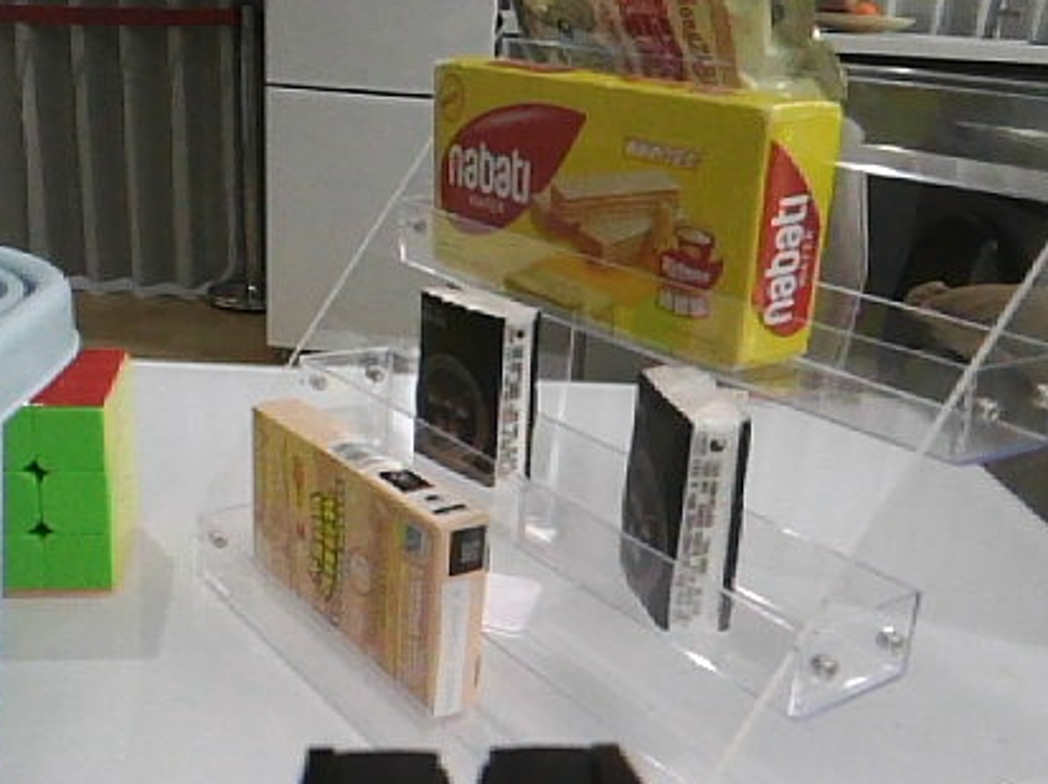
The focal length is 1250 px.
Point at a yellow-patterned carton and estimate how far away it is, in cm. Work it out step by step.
Pixel: (655, 209)
Endpoints: (611, 325), (642, 78)
Size in the image = sqrt((642 - 611)^2 + (325 - 78)^2) = 249 px
True size ≈ 9.1 cm
Distance from the camera = focal length * true size / size in the image = 1250 * 9.1 / 249 = 45.7 cm
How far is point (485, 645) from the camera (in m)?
0.547
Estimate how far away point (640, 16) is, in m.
0.496
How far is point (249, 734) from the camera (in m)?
0.478
